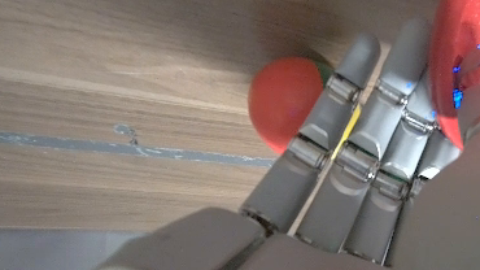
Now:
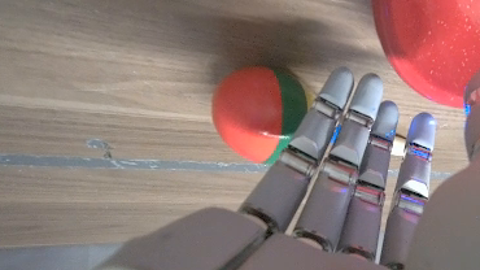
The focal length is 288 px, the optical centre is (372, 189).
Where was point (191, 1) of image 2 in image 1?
out of view
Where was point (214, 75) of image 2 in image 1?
[251, 65]
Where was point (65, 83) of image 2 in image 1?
[98, 65]
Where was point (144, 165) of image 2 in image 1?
[169, 154]
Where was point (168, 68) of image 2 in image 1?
[204, 54]
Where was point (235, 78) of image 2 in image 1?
[275, 68]
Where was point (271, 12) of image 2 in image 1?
out of view
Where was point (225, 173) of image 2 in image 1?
[248, 167]
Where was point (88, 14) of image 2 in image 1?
out of view
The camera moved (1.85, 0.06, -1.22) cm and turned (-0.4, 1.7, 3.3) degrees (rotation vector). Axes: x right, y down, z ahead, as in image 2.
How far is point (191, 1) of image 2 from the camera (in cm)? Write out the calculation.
In image 1: out of view, so can't triangulate
Estimated depth ~ 14.7 cm
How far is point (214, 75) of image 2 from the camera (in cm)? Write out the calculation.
In image 1: (251, 65)
Lens distortion: small, but non-square pixels can throw off triangulation
Estimated depth ~ 19.0 cm
